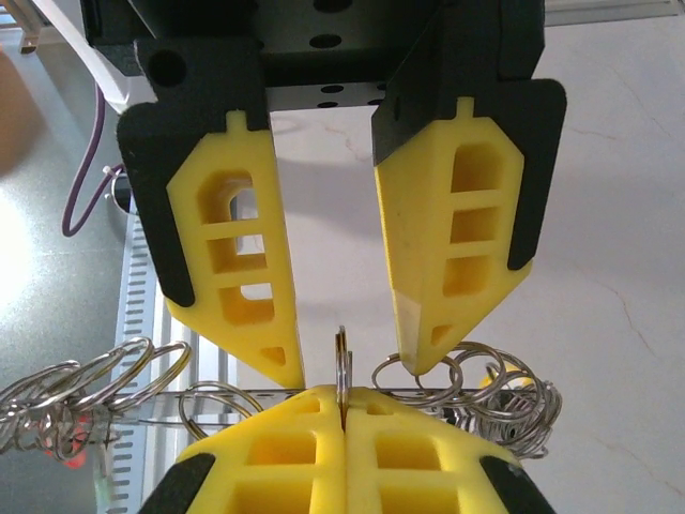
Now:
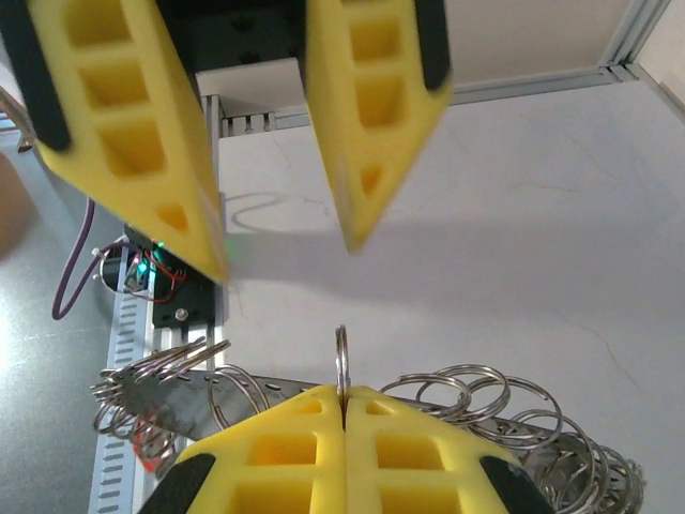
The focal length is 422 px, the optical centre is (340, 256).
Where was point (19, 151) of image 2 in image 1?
[22, 53]
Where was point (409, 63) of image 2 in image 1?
moved
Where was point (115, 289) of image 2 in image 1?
[127, 211]
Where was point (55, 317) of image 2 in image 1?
[65, 234]
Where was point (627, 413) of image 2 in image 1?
[633, 371]
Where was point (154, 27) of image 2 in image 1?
moved
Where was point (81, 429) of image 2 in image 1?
[98, 346]
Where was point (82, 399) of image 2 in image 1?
[98, 318]
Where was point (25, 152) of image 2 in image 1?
[28, 54]
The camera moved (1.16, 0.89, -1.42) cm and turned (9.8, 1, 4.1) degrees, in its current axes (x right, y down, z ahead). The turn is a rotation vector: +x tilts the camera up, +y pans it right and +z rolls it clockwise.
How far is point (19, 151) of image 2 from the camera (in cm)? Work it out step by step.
Match in image 1: (22, 53)
Lens distortion: small
Without the rotation = (22, 53) rotated by (-9.8, -1, -4.1) degrees = (19, 156)
Shift in y = 156 − 151 = 5 px, too small to triangulate
Estimated depth ≈ 64.1 cm
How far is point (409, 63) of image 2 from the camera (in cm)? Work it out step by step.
Match in image 1: it moved, so can't triangulate
Estimated depth ≈ 8.4 cm
